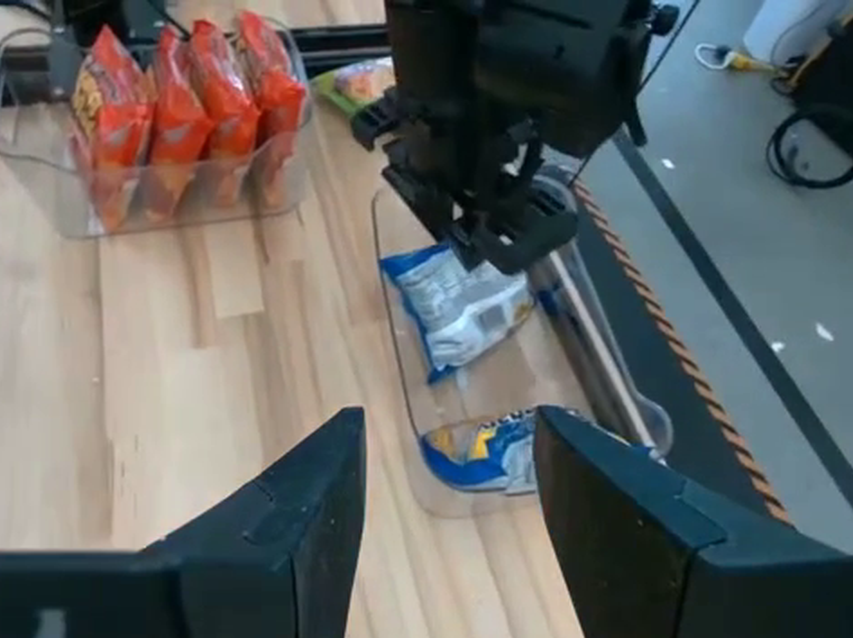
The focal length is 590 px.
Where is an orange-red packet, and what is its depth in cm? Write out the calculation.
Location: (219, 78)
Edges: (208, 113), (254, 105)
Span in pixels = sqrt((254 - 208)**2 + (113 - 105)**2) = 47 px
Real span ~ 4.1 cm
Depth = focal length * real span / span in pixels = 590 * 4.1 / 47 = 51.5 cm
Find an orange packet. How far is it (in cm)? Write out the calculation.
Location: (183, 125)
Edges: (171, 215), (185, 48)
Span in pixels = sqrt((185 - 171)**2 + (215 - 48)**2) = 168 px
Real span ~ 15.2 cm
Depth = focal length * real span / span in pixels = 590 * 15.2 / 168 = 53.4 cm
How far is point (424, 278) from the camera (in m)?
0.468
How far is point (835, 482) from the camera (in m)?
1.413
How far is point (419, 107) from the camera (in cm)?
32.2
